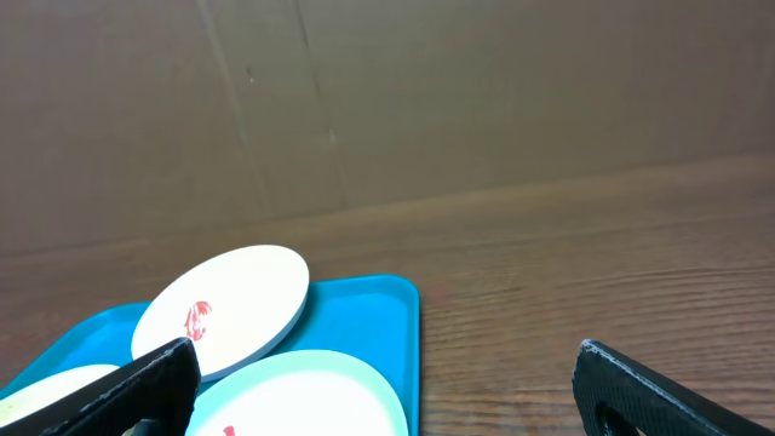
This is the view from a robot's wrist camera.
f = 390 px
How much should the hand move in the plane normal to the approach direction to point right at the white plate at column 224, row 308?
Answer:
18.0 cm left and 20.3 cm down
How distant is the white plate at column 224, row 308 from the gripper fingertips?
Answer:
approx. 39.1 cm
